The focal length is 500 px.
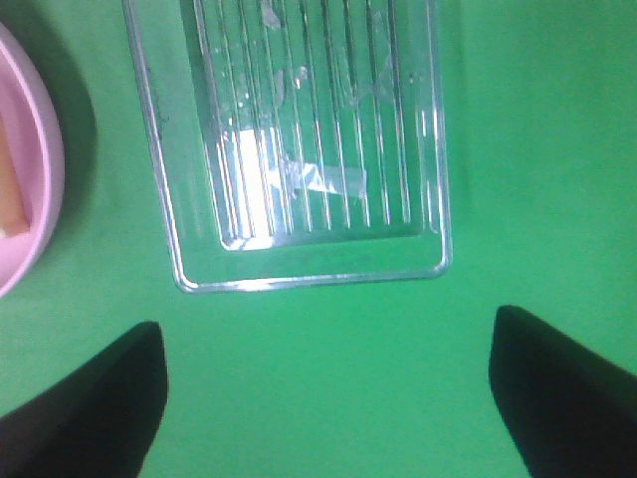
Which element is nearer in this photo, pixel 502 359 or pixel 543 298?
pixel 502 359

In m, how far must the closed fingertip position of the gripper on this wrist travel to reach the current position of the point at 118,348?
0.04

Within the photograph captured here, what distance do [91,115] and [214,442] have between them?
0.22 m

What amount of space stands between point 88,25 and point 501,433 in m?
0.34

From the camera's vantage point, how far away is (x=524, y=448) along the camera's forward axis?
106mm

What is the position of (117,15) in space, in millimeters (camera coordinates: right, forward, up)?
(-108, 271, 111)

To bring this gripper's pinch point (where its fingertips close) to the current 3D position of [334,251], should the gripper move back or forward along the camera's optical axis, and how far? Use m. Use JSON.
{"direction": "forward", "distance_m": 0.168}

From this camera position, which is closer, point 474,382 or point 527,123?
point 527,123

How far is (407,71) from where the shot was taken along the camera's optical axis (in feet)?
0.85

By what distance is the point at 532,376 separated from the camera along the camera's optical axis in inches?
3.93

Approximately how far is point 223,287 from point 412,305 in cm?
11.4

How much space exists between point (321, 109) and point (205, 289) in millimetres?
130

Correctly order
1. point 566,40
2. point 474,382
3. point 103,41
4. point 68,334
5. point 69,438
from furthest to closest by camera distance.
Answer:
point 68,334
point 474,382
point 103,41
point 566,40
point 69,438

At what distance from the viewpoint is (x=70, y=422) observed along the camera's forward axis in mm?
79

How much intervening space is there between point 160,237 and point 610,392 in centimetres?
26.2

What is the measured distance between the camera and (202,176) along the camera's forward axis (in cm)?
28.6

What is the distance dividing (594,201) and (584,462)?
0.699ft

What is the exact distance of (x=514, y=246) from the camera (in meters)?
0.28

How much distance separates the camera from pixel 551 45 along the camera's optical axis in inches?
9.78

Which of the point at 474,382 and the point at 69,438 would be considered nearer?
the point at 69,438

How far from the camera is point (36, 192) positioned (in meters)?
0.29

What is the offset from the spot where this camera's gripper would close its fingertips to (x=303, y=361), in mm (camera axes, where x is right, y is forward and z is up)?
(-10, 189, -56)

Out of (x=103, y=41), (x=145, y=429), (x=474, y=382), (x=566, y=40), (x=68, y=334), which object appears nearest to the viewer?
(x=145, y=429)

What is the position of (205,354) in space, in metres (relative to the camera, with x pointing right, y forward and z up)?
(-0.072, 0.317, -0.084)

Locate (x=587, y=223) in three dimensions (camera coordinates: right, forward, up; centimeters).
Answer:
(14.3, 26.7, -0.1)

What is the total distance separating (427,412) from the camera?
0.31m

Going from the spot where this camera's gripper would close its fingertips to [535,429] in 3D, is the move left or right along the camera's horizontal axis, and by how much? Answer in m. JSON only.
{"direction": "right", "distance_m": 0.043}
